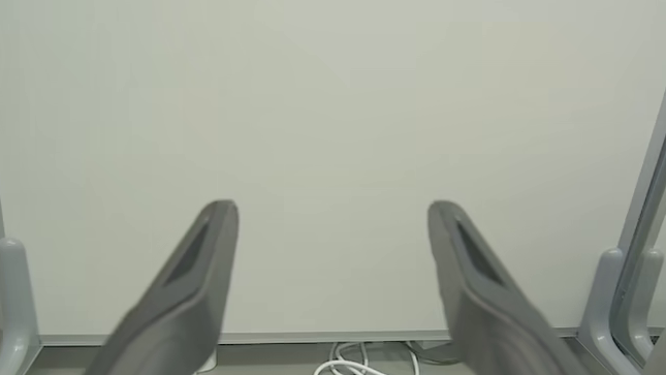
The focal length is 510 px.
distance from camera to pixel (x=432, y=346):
96.1 centimetres
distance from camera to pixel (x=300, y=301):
82.8 centimetres
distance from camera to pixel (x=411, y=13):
67.3 centimetres
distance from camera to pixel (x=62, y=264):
76.0 centimetres
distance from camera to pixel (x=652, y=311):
92.6 centimetres
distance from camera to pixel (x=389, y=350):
93.9 centimetres
